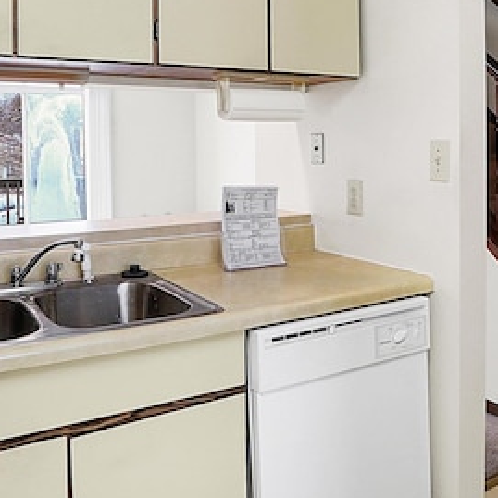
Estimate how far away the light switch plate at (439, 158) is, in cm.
187.3
